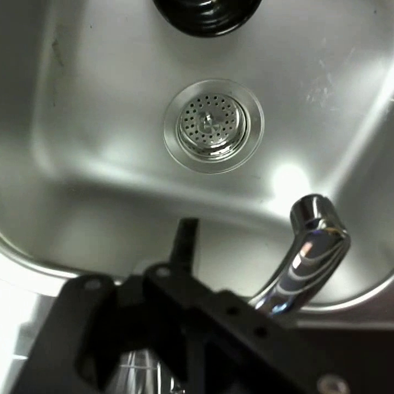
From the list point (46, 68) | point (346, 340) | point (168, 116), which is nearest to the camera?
point (346, 340)

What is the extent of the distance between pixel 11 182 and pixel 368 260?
16.61 inches

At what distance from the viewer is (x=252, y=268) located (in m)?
0.536

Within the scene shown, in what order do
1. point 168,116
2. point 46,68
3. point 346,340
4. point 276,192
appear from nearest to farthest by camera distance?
point 346,340, point 46,68, point 168,116, point 276,192

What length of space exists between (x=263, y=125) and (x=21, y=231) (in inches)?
11.56

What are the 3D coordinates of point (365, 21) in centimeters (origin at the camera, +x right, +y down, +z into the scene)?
(18.9, -19.7, 44.1)

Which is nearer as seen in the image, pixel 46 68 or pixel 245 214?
pixel 46 68

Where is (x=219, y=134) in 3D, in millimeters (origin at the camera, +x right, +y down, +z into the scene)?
(28, -77, 492)

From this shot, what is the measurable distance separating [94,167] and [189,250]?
38.0 centimetres

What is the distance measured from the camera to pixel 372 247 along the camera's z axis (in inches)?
20.13

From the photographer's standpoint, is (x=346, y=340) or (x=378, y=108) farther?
(x=378, y=108)

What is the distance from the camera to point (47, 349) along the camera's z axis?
8.7cm

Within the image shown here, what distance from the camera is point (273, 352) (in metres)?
0.077

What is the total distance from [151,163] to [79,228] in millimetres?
119

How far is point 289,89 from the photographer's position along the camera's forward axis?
18.61 inches

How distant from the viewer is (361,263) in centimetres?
50.8

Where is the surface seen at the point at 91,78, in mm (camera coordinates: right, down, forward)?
(-112, -126, 436)

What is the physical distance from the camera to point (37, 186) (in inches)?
16.63

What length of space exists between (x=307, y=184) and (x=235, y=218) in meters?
0.109

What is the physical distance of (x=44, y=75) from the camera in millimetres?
416

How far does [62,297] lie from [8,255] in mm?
272

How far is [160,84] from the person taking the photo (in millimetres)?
451

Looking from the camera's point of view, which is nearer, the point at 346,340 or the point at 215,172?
the point at 346,340
